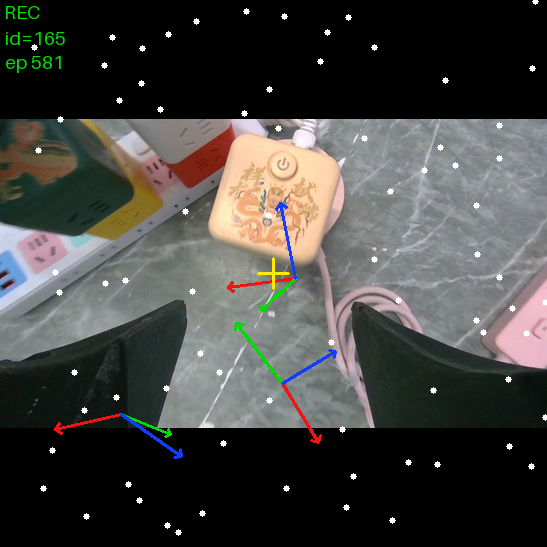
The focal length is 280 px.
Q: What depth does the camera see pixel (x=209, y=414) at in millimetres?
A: Roughly 269 mm from the viewpoint.
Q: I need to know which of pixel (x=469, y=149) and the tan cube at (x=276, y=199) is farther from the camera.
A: Pixel (x=469, y=149), I'd say.
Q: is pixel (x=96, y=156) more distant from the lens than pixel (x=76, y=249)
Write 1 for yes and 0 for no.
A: 0
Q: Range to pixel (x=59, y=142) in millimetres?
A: About 136 mm from the camera.
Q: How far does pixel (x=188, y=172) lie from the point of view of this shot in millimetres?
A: Maybe 229 mm.
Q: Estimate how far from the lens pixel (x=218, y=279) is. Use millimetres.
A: Roughly 278 mm.
